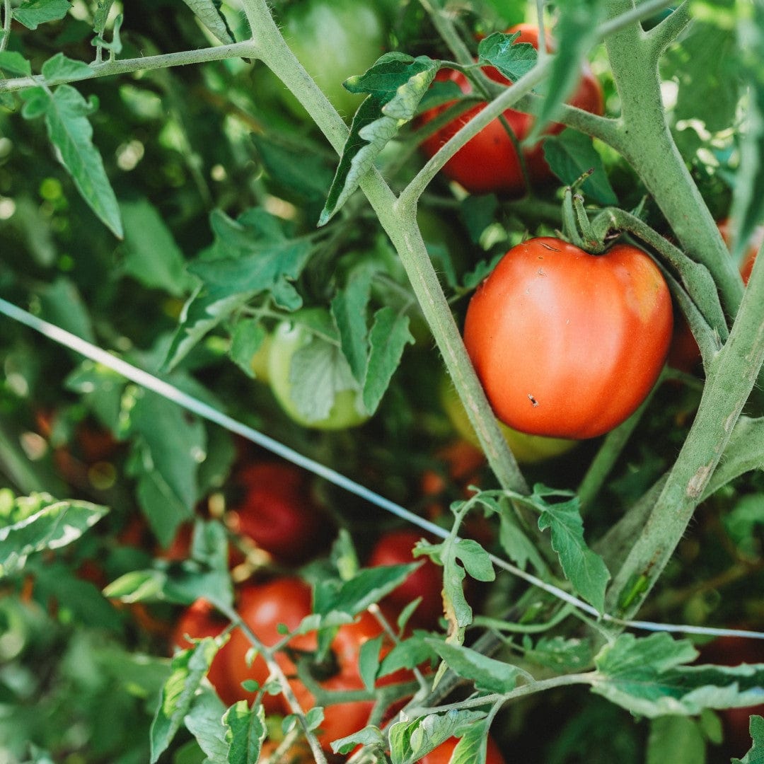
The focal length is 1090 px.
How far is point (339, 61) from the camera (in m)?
0.481
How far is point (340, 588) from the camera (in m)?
0.428
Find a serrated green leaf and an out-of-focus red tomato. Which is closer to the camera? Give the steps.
Serrated green leaf: pixel (378, 118), depth ≈ 33.9 cm
Out-of-focus red tomato: pixel (494, 139), depth ≈ 45.0 cm
Comparison: 33.9 < 45.0
Answer: serrated green leaf
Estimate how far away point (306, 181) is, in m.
0.466
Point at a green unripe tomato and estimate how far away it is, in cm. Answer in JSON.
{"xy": [513, 438], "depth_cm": 47.2}
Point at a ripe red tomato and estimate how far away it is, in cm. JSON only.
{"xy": [569, 337], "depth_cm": 37.2}
